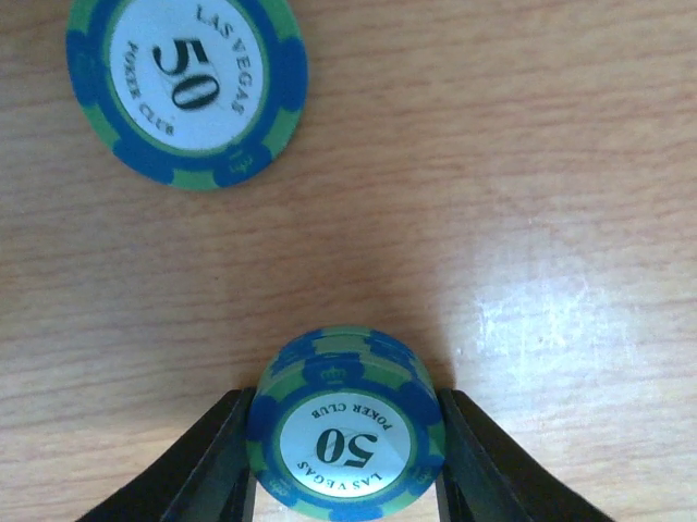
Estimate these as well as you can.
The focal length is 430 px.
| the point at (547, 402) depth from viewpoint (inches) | 4 |
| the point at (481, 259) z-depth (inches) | 3 |
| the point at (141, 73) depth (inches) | 3 |
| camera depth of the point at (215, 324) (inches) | 4 |
